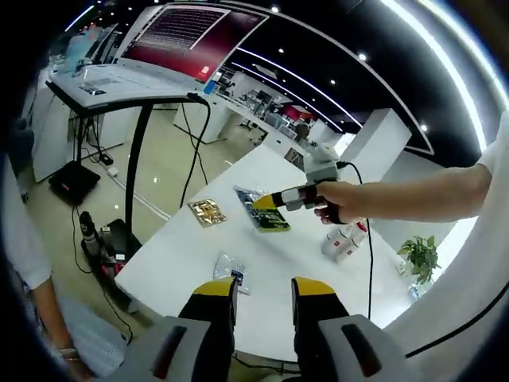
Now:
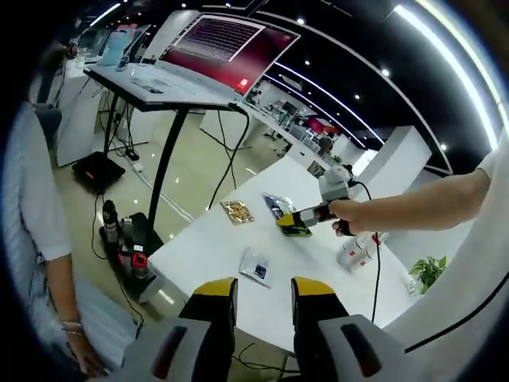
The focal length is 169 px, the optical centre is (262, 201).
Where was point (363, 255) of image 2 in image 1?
[349, 243]
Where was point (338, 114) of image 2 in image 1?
[314, 100]
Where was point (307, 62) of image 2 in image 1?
[281, 50]
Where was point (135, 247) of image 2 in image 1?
[117, 256]
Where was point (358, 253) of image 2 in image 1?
[343, 243]
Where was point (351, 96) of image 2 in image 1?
[327, 82]
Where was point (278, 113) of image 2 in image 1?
[253, 102]
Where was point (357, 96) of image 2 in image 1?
[333, 81]
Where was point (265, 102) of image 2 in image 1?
[239, 92]
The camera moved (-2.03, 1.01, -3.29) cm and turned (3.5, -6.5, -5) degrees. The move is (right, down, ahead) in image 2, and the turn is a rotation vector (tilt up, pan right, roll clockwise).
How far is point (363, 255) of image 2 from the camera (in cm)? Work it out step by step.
Match in image 1: (349, 243)
Lens distortion: too large to triangulate
Depth ≈ 42.5 cm
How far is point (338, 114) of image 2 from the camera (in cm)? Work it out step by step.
Match in image 1: (314, 100)
Lens distortion: too large to triangulate
Depth ≈ 490.9 cm
